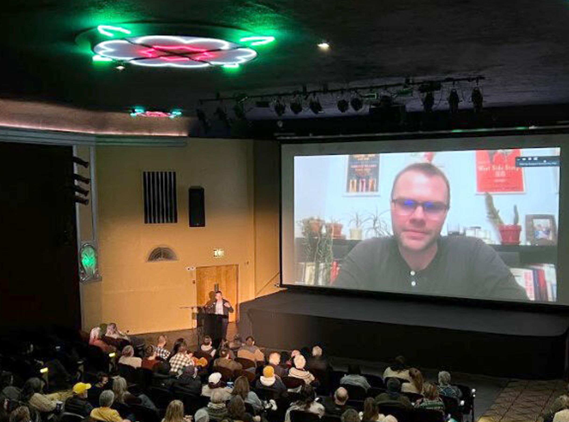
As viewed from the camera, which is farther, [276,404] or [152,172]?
[152,172]

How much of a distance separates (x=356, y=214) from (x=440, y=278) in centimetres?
228

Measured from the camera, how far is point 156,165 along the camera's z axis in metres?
15.4

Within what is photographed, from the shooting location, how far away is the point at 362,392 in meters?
8.69

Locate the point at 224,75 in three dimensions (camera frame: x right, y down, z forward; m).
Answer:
(-0.80, -1.82, 9.24)

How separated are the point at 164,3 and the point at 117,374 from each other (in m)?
6.12

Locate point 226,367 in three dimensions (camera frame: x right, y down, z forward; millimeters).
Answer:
(-812, 2197, 9415)

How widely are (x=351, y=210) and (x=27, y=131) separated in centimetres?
666

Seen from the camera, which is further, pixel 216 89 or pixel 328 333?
pixel 328 333

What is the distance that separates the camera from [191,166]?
15782mm

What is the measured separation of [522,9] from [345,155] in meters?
8.89

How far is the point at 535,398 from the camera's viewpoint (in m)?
10.2

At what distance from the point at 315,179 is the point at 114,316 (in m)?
5.39

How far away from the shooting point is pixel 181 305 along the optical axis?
51.6 ft

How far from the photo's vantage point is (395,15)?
594cm

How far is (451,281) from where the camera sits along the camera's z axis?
43.9ft

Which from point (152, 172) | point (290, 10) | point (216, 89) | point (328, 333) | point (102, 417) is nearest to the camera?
point (290, 10)

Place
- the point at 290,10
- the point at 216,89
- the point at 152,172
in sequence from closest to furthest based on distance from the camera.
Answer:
the point at 290,10, the point at 216,89, the point at 152,172

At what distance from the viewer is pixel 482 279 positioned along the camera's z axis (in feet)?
43.0

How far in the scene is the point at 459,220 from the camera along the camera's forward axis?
13.2 m

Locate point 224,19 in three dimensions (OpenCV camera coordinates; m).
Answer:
(-0.52, -1.68, 6.07)

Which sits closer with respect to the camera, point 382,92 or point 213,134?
point 382,92

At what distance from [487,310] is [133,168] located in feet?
26.7
